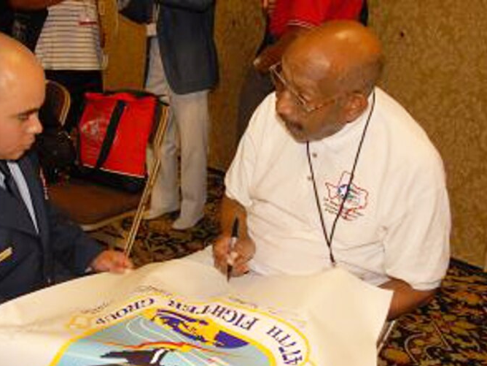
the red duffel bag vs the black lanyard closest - the black lanyard
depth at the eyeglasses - 2.0 m
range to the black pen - 2.1 m
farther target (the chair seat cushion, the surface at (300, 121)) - the chair seat cushion
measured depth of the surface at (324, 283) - 1.9 m
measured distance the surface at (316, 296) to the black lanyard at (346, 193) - 0.3 m
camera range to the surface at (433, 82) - 3.5 m
